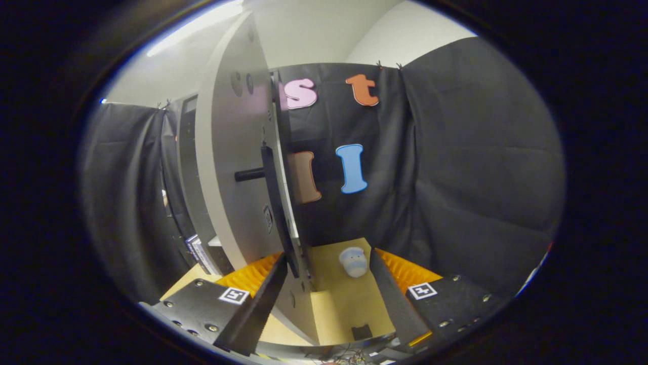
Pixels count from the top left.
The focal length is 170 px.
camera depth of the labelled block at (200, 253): 598 millimeters.
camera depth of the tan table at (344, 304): 468 millimeters.
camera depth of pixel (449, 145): 653 millimeters.
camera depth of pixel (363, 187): 888 millimeters.
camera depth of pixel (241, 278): 91 millimeters.
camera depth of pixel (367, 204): 909 millimeters.
